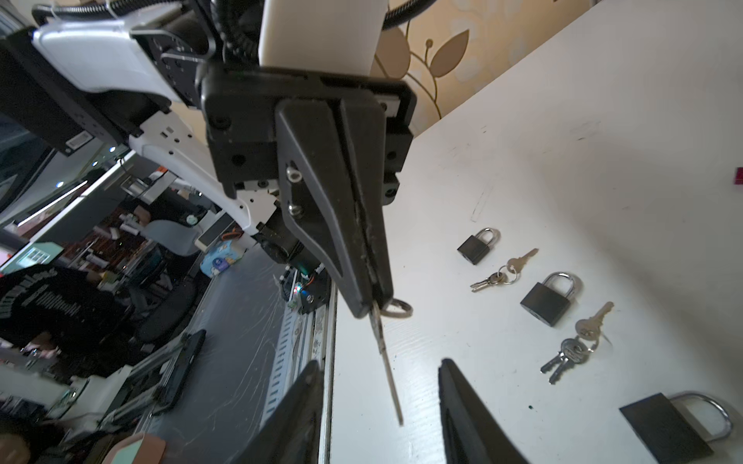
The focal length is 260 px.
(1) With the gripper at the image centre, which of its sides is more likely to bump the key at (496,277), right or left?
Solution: right
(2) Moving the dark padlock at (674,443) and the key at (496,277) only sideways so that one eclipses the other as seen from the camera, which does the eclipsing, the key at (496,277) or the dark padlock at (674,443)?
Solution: the dark padlock
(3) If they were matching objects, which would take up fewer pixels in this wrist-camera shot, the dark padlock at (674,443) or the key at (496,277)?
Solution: the key
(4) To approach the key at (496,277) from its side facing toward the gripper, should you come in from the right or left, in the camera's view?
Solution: left
